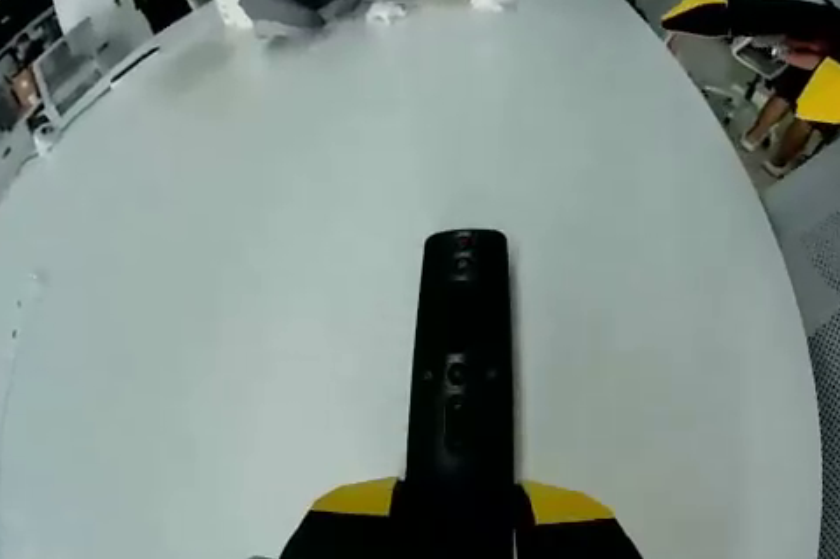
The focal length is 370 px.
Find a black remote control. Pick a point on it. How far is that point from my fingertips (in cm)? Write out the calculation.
Where the fingertips would meet: at (460, 441), depth ≈ 12.4 cm
Black remote control: at (456, 489), depth ≈ 10.2 cm
Ahead = object depth − fingertip depth = 10.2 − 12.4 = -2.2 cm
Right of the fingertips ≈ -0.1 cm
Down from the fingertips ≈ 0.8 cm
Straight-line distance = √(ahead² + right² + down²) = √((-2.2)² + (-0.1)² + 0.8²) = 2.3 cm
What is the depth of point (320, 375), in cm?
14.2
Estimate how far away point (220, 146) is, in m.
0.217
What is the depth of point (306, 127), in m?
0.225
